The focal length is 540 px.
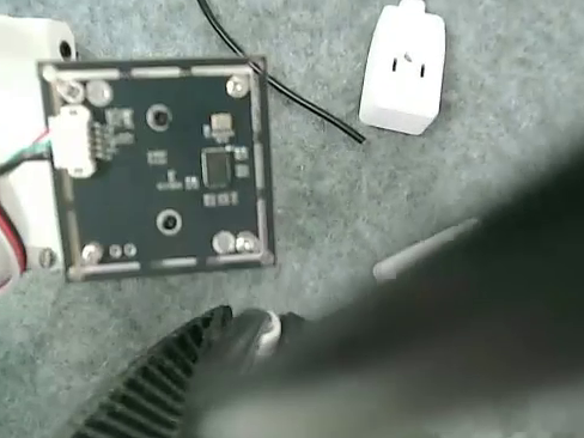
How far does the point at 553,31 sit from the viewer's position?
0.857 ft

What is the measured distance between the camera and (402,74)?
23.0 centimetres

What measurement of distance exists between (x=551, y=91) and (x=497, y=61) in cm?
2.8

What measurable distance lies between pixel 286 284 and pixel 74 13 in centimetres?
15.8

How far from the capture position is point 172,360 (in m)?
0.106

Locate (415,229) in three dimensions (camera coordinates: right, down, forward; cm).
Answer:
(5.6, 0.5, 24.7)

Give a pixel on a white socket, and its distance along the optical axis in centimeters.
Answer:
[407, 64], 23.2 centimeters

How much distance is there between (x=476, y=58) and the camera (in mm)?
258

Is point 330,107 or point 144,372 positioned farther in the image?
point 330,107

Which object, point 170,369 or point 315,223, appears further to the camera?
point 315,223

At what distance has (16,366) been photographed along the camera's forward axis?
0.230 meters

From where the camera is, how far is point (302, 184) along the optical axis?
24.6cm

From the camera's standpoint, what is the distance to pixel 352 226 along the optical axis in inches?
9.66

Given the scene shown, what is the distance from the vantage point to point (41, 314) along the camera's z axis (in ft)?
0.764

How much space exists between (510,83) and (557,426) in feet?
0.508

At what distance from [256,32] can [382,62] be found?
62 mm

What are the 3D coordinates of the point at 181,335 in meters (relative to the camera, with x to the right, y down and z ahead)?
(-0.023, 0.025, 0.114)

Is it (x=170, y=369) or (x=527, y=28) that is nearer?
(x=170, y=369)

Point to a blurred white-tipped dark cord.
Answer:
[521, 278]
